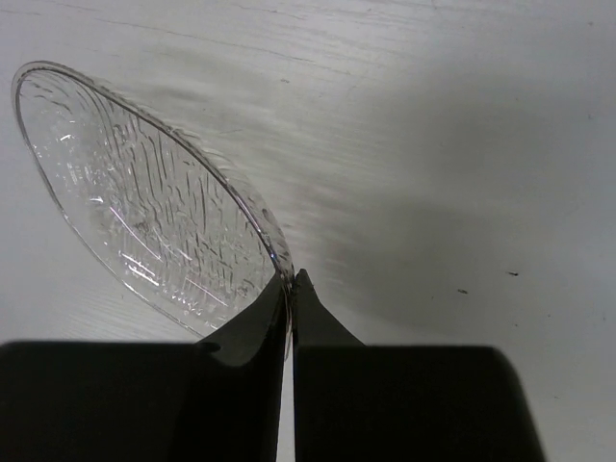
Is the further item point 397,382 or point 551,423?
point 551,423

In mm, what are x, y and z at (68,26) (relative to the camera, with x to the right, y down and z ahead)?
(-106, -93, 165)

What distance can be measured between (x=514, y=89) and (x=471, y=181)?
0.114 ft

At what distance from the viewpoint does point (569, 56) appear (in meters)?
0.120

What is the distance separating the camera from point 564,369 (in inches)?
6.75

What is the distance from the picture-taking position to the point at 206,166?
0.168m

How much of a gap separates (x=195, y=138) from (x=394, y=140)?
8.9cm

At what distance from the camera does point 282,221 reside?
0.180m

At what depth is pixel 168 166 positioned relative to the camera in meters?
0.172

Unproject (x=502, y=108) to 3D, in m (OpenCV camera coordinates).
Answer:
(0.069, -0.045, 0.132)

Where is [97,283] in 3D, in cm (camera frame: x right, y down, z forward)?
(-13.5, 3.0, 24.1)

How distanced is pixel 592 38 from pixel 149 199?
183mm

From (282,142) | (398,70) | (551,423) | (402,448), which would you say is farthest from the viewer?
(551,423)

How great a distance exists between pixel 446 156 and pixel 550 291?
0.241 feet

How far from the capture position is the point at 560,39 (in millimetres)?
119

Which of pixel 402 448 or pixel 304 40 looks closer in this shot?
pixel 402 448

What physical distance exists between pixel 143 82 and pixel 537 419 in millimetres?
250

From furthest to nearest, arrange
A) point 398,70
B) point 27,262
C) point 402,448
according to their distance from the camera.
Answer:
1. point 27,262
2. point 398,70
3. point 402,448

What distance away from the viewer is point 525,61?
124 millimetres

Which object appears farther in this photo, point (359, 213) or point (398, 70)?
point (359, 213)

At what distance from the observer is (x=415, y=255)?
0.549ft

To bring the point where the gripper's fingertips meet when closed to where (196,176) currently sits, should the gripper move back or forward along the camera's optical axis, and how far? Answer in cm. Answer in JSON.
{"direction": "forward", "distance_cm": 2.1}

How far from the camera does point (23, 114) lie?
187 mm

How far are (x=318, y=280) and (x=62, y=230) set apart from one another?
0.162 metres

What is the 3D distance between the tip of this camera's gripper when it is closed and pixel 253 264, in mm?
34

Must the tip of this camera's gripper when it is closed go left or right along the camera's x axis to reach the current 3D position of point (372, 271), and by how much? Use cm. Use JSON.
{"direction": "right", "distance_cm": 3.6}

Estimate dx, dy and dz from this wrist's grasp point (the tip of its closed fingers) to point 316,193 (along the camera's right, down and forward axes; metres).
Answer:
(0.010, -0.036, 0.018)
